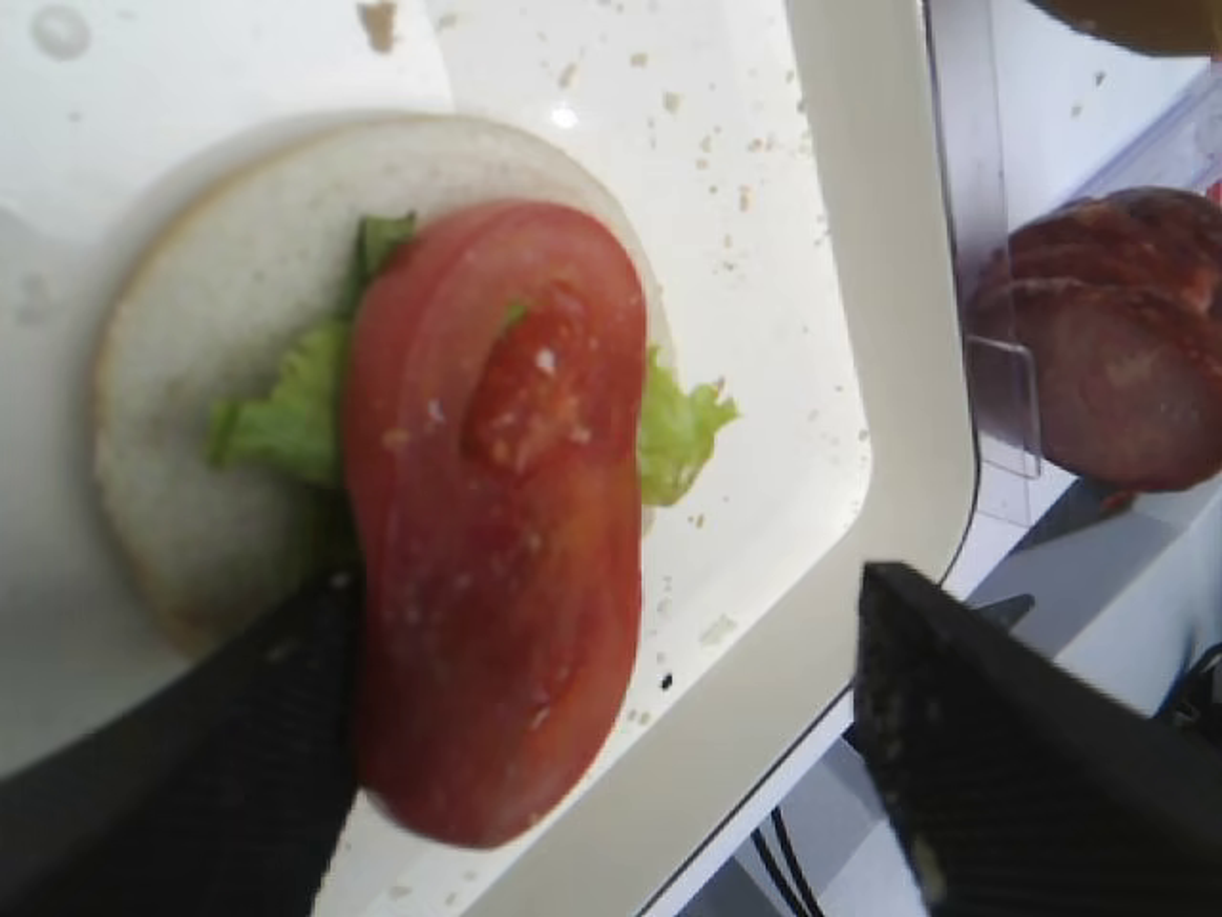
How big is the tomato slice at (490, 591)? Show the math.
True span ≈ 8.0 cm
Opposite edges: (486, 845), (497, 203)
Span in pixels = √((497 - 486)² + (845 - 203)²) = 642 px
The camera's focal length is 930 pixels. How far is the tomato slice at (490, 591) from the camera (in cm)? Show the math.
Distance = focal length · true span / span in pixels = 930 · 8.0 / 642 = 11.6 cm
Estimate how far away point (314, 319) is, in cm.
12.4
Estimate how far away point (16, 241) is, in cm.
11.2
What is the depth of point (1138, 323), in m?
0.194
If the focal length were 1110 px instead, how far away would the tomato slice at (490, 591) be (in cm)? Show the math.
Distance = focal length · true span / span in pixels = 1110 · 8.0 / 642 = 13.8 cm
